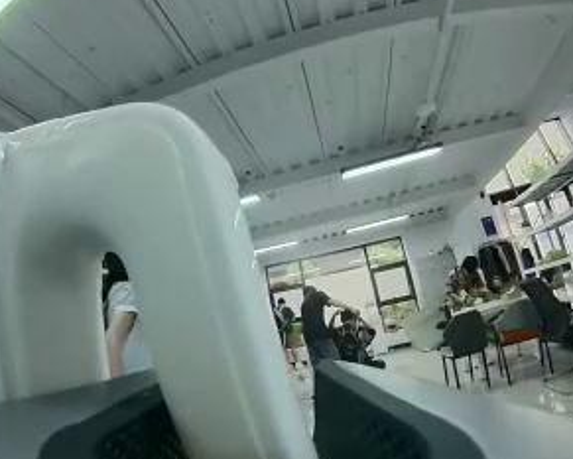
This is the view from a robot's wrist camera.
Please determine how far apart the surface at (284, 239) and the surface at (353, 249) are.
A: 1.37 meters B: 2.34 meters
A
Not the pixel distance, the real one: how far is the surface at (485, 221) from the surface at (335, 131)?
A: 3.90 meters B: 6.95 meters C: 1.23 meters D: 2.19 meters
A
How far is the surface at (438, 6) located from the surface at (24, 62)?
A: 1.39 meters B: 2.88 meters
B
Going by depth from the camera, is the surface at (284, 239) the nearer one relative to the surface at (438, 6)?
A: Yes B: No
B
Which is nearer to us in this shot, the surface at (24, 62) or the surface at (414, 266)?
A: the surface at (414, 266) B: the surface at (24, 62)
B
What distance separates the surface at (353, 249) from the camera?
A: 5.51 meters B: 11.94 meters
A
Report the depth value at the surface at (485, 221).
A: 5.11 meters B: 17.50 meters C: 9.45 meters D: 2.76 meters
A
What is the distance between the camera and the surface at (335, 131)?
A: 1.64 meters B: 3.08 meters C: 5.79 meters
B
